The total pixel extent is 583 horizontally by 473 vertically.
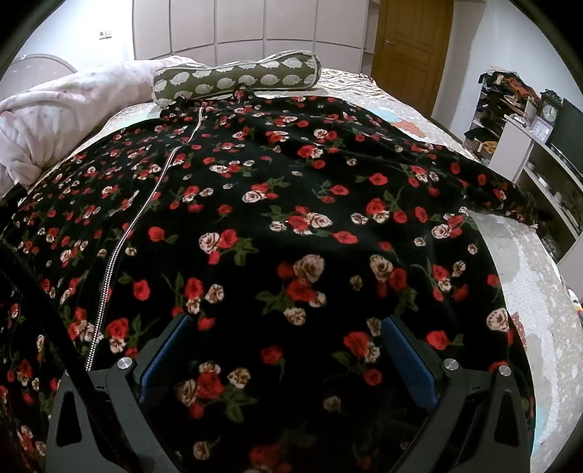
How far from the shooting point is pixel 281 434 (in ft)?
0.235

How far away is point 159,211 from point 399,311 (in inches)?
7.15

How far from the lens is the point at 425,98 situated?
6.854 ft

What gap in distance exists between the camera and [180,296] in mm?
115

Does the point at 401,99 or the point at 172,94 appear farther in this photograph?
the point at 401,99

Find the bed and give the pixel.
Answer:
(539, 291)

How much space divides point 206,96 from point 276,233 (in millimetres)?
487

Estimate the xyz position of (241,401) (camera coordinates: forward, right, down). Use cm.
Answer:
(8.2, -2.0, 6.7)

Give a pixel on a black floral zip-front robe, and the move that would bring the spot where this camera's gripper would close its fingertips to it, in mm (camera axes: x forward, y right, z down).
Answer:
[292,225], offset (10, 2, -52)

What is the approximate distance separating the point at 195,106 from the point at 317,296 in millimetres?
428

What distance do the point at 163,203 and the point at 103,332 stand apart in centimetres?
11.2

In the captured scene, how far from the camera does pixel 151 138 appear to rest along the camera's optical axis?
26.3 cm

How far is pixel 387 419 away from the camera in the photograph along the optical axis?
0.235 feet

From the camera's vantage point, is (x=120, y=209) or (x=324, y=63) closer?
(x=120, y=209)

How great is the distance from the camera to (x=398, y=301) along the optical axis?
0.110m

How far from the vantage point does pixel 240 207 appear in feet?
0.504

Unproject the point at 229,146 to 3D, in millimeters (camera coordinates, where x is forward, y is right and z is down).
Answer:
(224, -64, -116)

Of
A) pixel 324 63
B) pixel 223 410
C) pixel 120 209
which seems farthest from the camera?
pixel 324 63

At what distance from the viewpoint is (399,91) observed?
2064 mm
